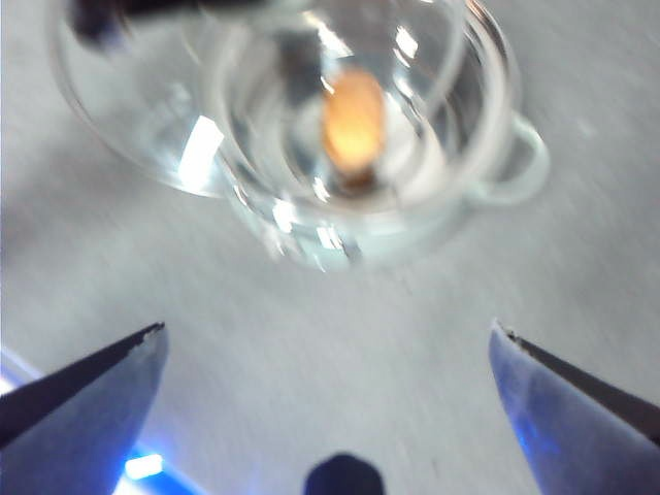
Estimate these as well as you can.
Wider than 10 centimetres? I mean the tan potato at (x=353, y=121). No
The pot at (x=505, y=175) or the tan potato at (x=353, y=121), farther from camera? The pot
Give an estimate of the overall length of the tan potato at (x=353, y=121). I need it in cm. 9.2 centimetres
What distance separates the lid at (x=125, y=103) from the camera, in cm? 50.1 centimetres
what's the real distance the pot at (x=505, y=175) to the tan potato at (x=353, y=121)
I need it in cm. 18.5 centimetres
